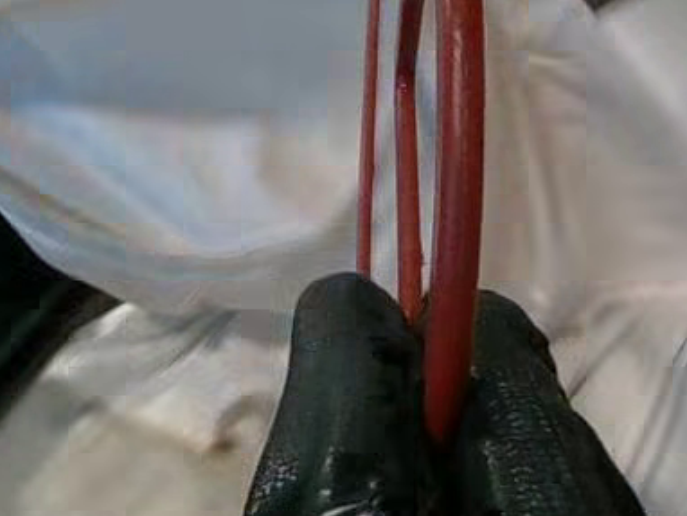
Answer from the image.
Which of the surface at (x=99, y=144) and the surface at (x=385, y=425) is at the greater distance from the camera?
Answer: Probably the surface at (x=99, y=144).
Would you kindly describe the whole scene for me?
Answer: Two dark, textured gripper fingers reach up from the bottom of the view, with a red, curved, cord-like or rod-like item between them. Further thin red strands rise beside it. Behind them is a pale, wrinkled material, with a dark area at the left edge.
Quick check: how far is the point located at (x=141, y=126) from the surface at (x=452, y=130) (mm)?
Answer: That's roughly 238 millimeters.
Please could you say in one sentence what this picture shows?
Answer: It shows a pair of black gripper fingers around a slender red item in front of pale, creased material.
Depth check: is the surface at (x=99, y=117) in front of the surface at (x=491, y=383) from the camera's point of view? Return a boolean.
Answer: false
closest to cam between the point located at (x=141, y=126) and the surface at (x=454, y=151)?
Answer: The surface at (x=454, y=151) is in front.
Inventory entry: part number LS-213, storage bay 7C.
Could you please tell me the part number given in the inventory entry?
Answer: The part number is LS-213.
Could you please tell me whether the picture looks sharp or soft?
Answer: The picture looks rather soft, with blurry patches and little fine detail.
